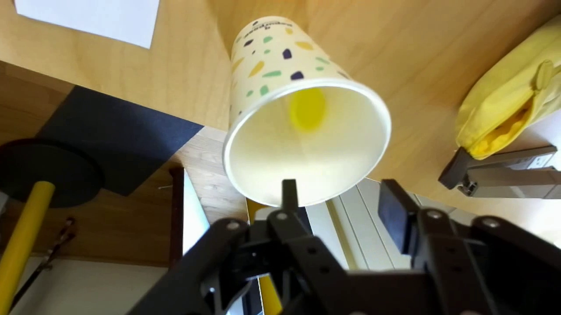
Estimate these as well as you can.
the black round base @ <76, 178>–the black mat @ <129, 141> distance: 27.1 centimetres.
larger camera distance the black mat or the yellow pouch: The black mat.
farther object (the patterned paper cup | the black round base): The black round base.
